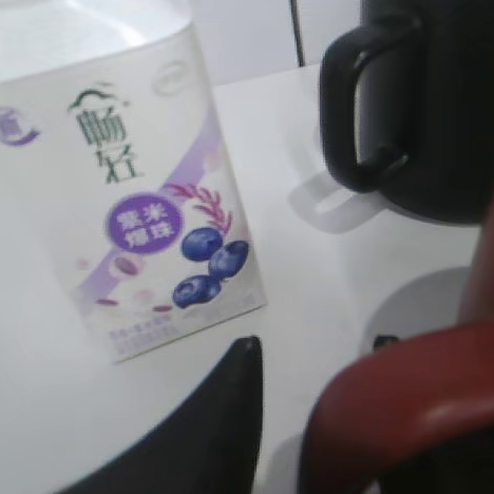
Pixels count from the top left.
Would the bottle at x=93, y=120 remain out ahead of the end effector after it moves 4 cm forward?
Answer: No
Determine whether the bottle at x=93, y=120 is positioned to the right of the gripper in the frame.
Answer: No
